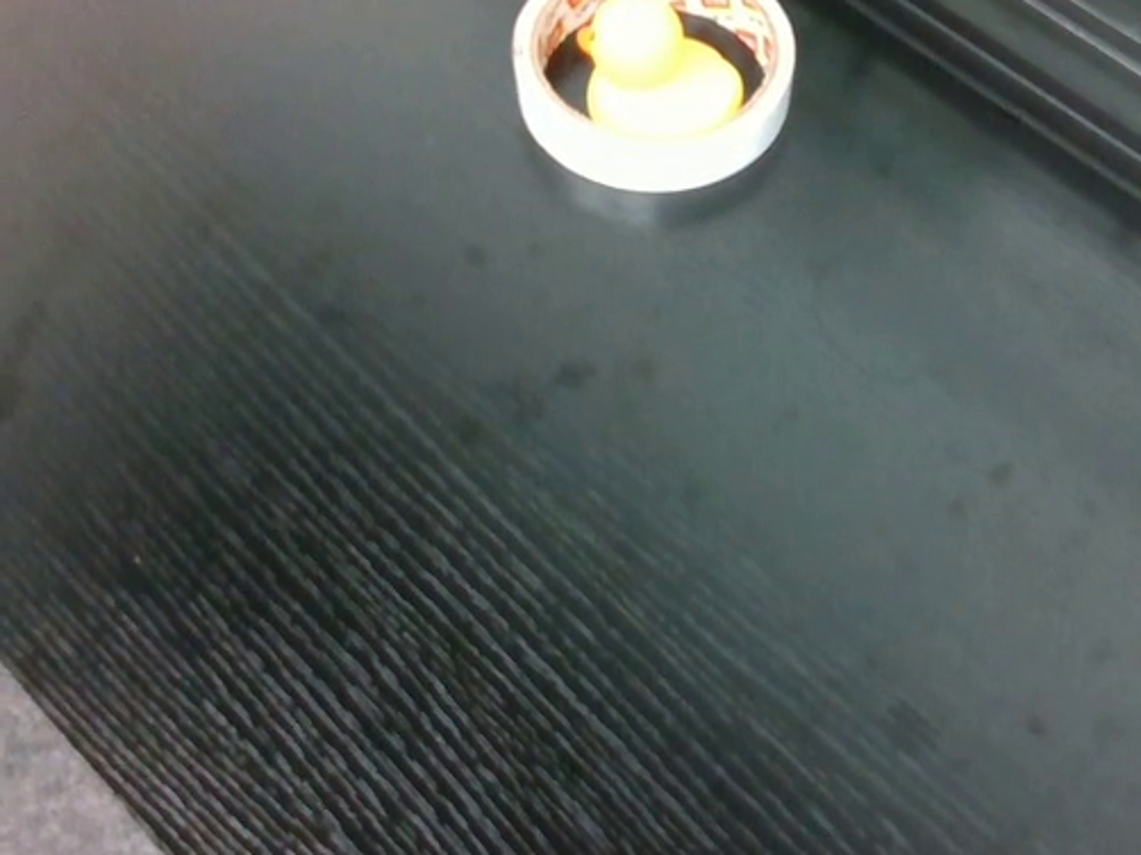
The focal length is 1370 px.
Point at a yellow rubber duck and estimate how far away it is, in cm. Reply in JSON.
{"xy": [660, 85], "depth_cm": 43.9}
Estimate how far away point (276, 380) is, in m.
0.405
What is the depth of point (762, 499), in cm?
39.7
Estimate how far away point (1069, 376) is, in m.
0.426
